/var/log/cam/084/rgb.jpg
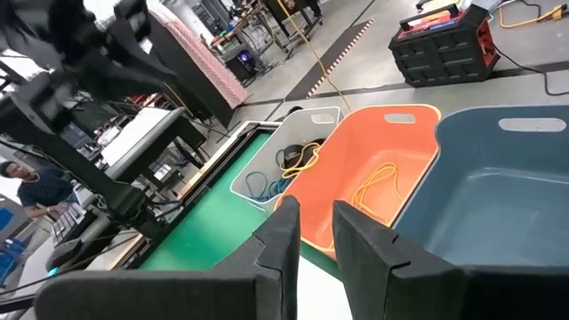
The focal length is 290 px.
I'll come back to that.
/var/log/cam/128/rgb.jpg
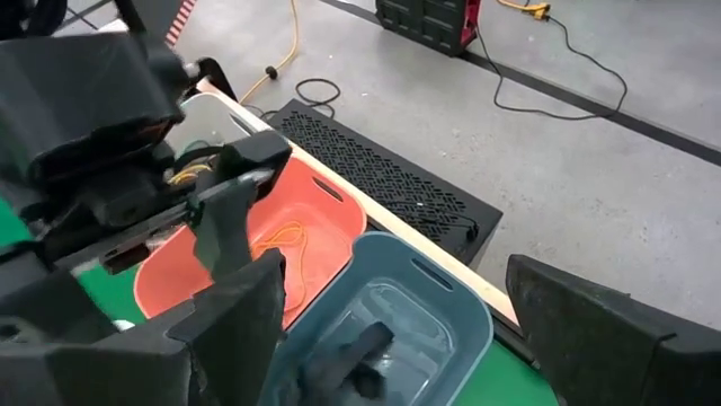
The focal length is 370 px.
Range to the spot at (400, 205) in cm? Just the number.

76.1

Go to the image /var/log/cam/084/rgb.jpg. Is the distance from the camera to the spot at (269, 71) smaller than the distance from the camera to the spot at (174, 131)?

no

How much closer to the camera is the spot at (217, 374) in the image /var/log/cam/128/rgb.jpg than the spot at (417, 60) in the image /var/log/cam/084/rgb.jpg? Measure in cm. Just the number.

177.8

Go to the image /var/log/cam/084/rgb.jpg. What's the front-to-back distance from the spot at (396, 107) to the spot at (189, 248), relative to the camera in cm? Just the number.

22.8

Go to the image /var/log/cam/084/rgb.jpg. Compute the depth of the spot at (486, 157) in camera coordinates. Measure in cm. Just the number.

29.6

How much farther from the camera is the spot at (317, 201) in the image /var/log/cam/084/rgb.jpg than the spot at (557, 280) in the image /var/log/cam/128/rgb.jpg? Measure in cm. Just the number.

31.9

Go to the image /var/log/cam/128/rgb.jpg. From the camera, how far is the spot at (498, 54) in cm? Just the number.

181.9

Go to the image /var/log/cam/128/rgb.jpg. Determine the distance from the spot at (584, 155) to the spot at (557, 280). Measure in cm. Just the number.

161.8

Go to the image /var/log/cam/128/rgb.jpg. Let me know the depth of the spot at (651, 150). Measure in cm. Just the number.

142.7

